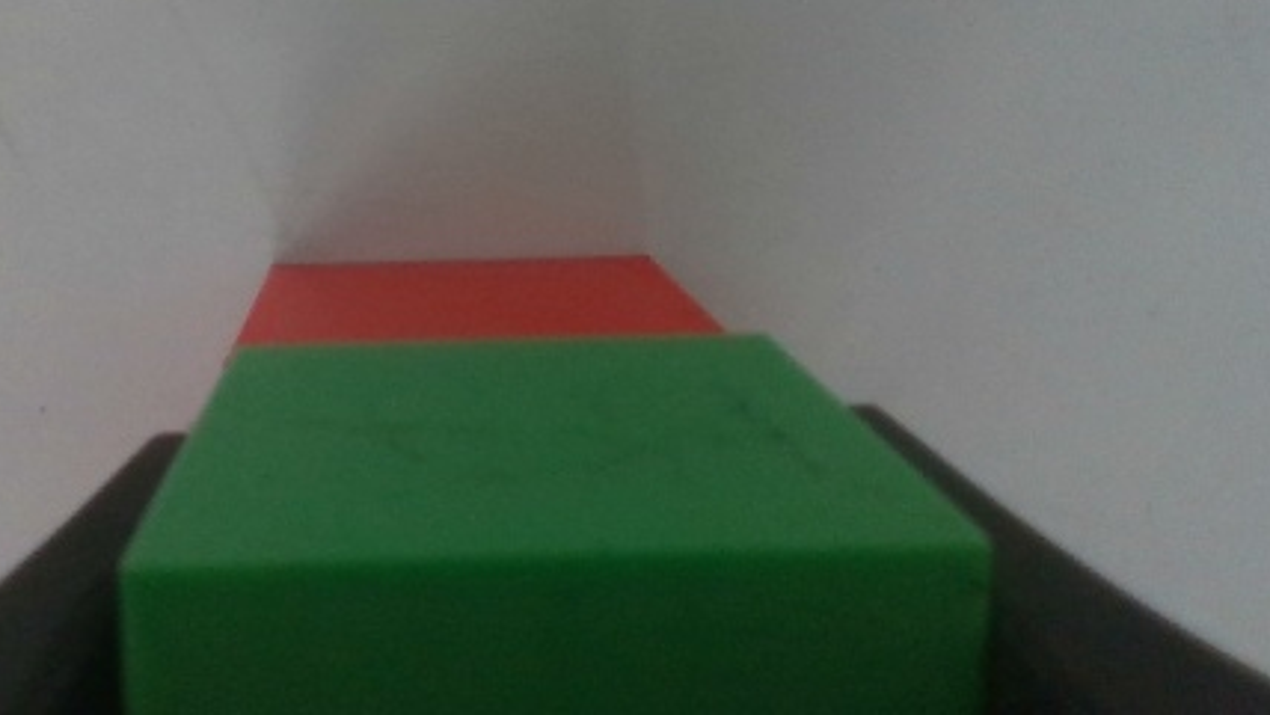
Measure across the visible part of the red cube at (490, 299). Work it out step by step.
Actual size ≈ 5.3 cm
Endpoints: (255, 305), (688, 294)
Size in the image = √((688 − 255)² + (305 − 294)²) = 433 px
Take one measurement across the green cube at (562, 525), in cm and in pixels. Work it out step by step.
Actual size ≈ 5.6 cm
Endpoints: (140, 525), (974, 525)
Size in the image = 974 − 140 = 834 px
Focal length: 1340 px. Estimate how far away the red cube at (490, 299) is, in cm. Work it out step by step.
Distance from the camera = focal length × actual size / size in the image = 1340 × 5.3 / 433 = 16.4 cm
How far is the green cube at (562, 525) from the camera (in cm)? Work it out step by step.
Distance from the camera = focal length × actual size / size in the image = 1340 × 5.6 / 834 = 9.0 cm
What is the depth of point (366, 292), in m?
0.161
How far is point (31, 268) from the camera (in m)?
0.172
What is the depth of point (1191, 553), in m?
0.182
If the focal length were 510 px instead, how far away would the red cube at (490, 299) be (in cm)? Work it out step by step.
Distance from the camera = focal length × actual size / size in the image = 510 × 5.3 / 433 = 6.2 cm
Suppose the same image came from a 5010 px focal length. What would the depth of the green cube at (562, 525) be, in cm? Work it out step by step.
Distance from the camera = focal length × actual size / size in the image = 5010 × 5.6 / 834 = 33.6 cm
